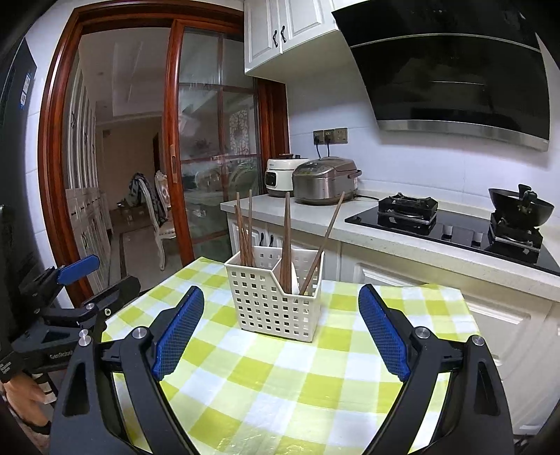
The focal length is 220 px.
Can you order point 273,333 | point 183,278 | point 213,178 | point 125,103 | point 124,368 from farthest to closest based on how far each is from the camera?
point 125,103 → point 213,178 → point 183,278 → point 273,333 → point 124,368

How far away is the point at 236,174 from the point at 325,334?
1.287m

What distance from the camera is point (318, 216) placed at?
0.805m

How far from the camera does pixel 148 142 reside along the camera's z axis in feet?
14.215

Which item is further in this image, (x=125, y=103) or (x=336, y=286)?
(x=125, y=103)

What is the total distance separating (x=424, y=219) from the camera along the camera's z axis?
0.636 m

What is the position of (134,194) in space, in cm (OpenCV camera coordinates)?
(-158.3, -39.6, 191.3)

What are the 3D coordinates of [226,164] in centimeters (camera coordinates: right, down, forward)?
(-36.7, -44.8, 137.2)

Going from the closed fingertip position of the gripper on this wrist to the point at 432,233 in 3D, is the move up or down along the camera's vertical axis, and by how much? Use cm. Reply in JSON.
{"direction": "up", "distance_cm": 3.1}

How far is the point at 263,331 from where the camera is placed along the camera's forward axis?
0.368m

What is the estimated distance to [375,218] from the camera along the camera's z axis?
708mm

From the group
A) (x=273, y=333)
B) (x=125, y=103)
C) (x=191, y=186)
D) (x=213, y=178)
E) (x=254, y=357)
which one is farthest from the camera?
(x=125, y=103)

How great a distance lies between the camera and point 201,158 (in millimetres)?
1227

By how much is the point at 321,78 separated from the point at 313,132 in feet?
1.267

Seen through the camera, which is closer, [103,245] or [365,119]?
[365,119]

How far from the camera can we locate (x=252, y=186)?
61.72 inches

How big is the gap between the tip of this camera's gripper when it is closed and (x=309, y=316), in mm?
220

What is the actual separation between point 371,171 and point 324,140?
1.220 ft

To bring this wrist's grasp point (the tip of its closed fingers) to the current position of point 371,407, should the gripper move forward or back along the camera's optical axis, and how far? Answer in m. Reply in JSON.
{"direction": "forward", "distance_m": 0.074}

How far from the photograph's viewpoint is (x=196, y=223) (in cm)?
129.8

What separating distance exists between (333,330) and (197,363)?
25.4 centimetres

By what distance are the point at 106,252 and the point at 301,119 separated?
2984 mm

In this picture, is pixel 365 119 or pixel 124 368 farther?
pixel 365 119

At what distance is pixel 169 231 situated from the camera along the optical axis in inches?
83.00

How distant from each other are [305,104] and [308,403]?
1.540 meters

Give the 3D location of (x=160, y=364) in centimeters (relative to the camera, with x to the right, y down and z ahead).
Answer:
(-4.8, 5.3, 6.4)

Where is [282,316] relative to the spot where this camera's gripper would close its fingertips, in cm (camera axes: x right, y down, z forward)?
(0.0, 10.3, 21.0)
